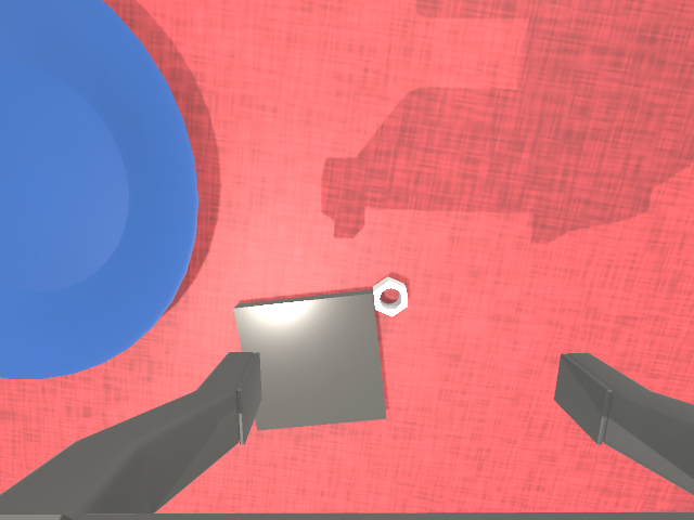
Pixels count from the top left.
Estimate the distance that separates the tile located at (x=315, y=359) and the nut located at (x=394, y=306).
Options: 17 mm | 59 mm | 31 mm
59 mm
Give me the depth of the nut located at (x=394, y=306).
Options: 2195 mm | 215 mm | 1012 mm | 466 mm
215 mm
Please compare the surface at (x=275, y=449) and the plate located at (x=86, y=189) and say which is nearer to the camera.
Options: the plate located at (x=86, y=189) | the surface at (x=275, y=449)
the plate located at (x=86, y=189)
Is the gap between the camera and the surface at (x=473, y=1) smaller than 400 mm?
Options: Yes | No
Yes
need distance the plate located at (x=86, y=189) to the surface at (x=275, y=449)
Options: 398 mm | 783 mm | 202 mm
202 mm
